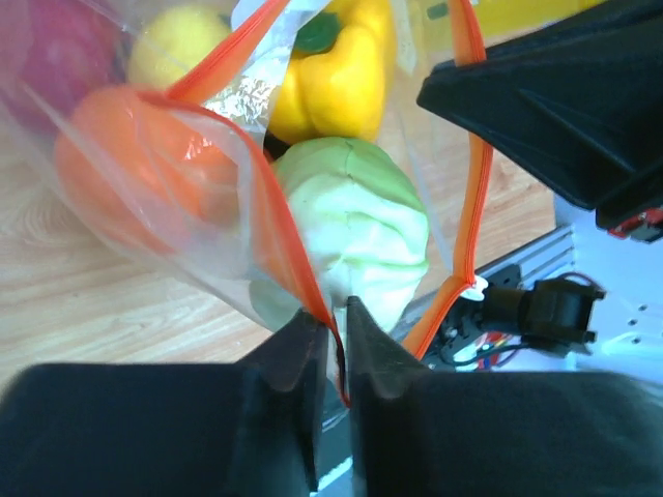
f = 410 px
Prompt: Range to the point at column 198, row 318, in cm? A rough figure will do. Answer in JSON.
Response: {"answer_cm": 32}

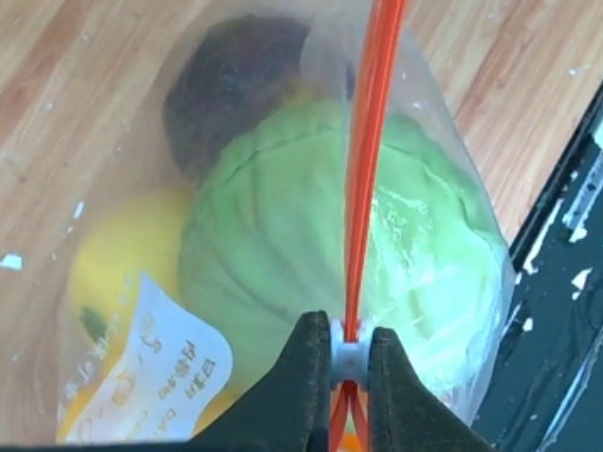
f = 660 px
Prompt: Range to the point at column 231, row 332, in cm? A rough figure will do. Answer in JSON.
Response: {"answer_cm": 17}

